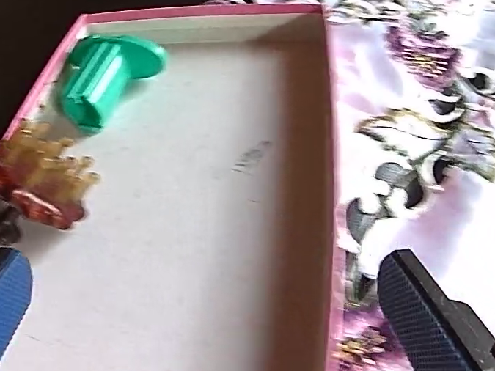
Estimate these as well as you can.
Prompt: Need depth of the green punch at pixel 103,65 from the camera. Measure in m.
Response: 0.282 metres.

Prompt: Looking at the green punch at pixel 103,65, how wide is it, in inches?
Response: 2.7 inches.

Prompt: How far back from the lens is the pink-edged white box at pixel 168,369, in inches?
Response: 7.0 inches.

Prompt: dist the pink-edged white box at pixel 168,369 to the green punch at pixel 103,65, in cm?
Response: 18.6 centimetres.

